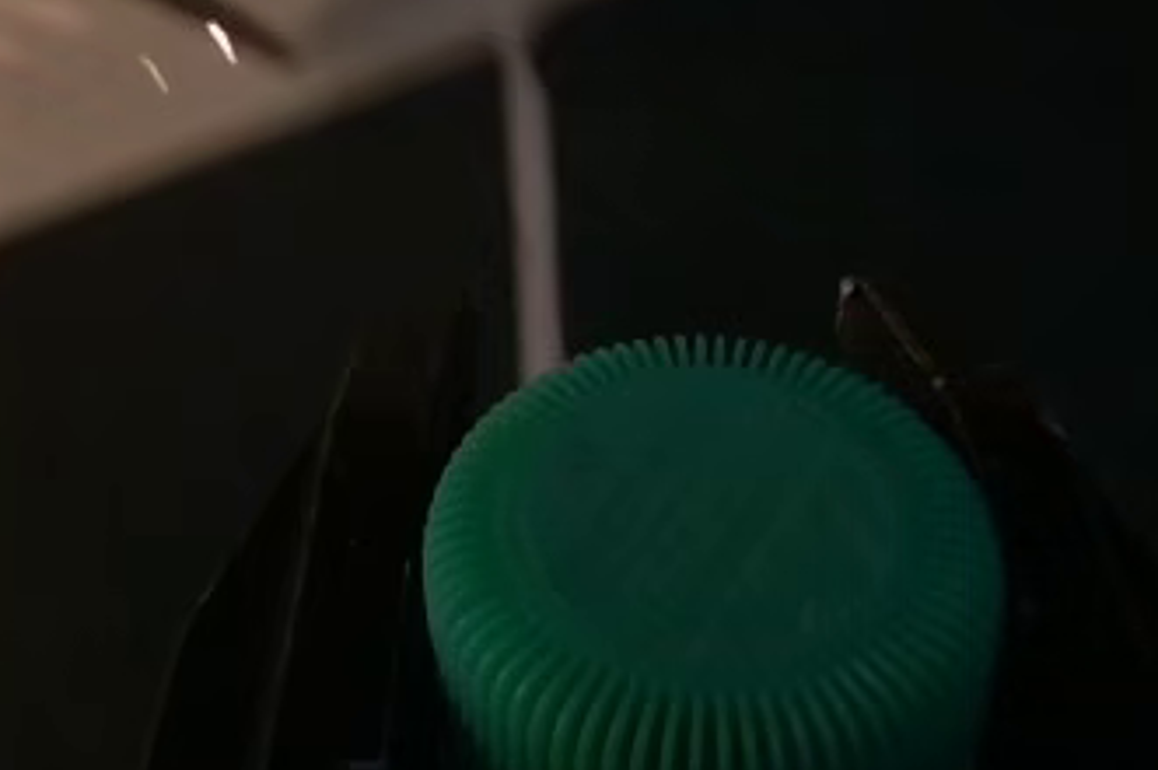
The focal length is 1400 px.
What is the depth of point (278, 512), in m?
0.077
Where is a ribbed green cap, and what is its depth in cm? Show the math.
Location: (718, 568)
Edges: (435, 640), (995, 640)
Apparent size = 995 - 435 = 560 px
True size ≈ 2.6 cm
Distance from the camera = focal length × true size / apparent size = 1400 × 2.6 / 560 = 6.5 cm
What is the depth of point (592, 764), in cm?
6.1
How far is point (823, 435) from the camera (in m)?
0.071
